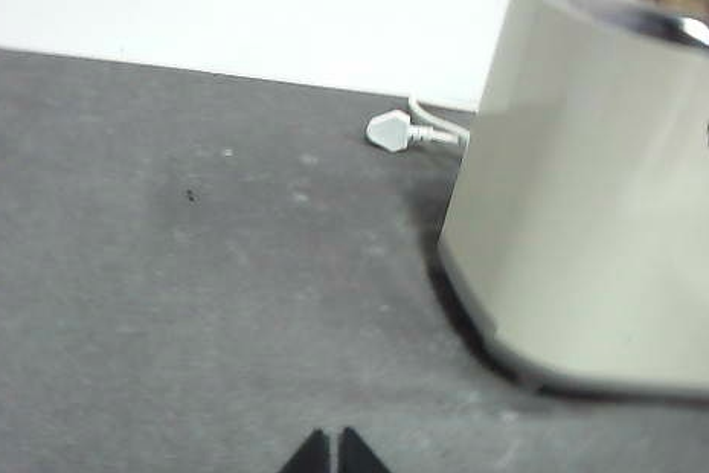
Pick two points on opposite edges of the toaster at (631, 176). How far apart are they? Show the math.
Real size ≈ 18.3 cm
Endpoints: (620, 394), (640, 0)
Apparent size = sqrt((640 - 620)^2 + (394 - 0)^2) = 395 px
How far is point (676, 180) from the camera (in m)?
0.28
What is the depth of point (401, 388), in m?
0.34
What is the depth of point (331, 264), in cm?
42.6
